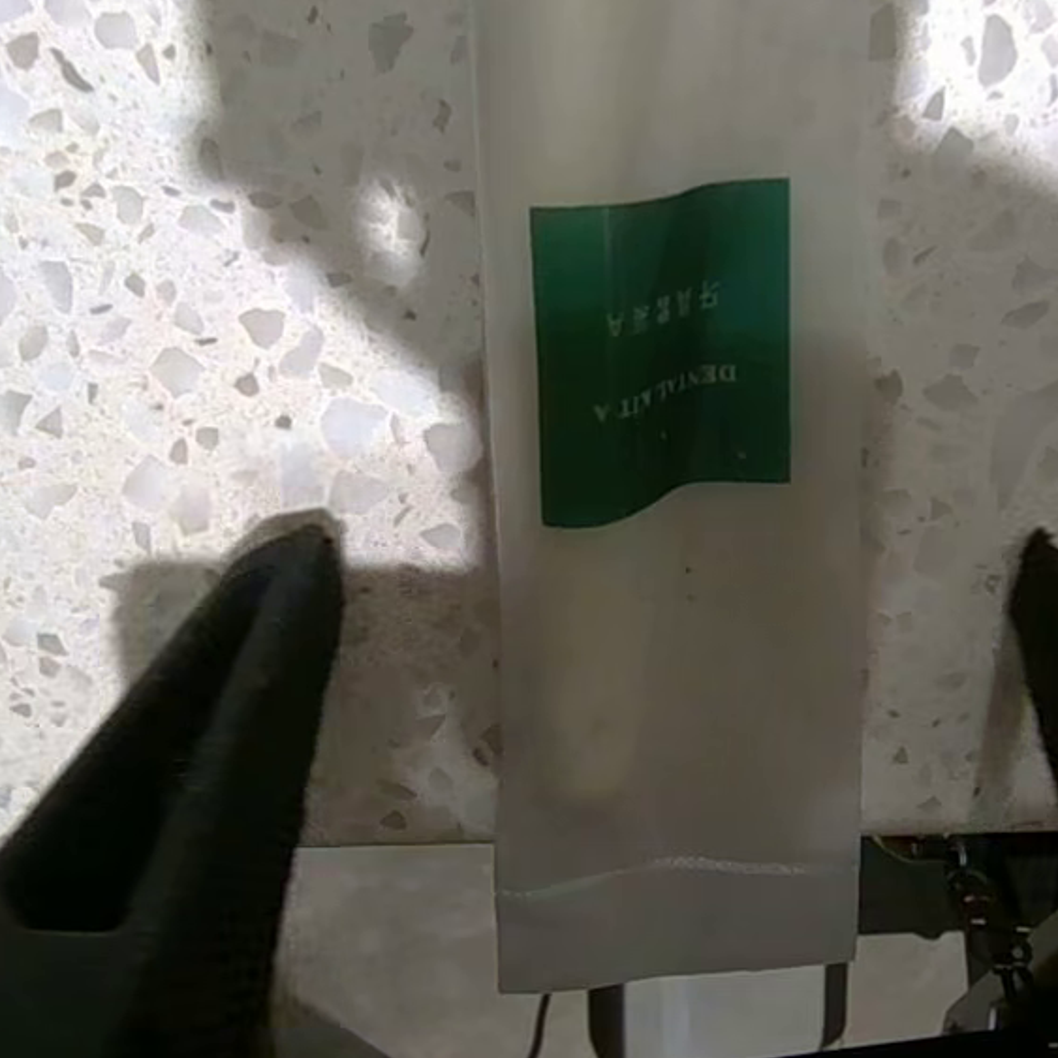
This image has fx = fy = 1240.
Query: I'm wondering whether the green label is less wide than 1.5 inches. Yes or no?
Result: yes
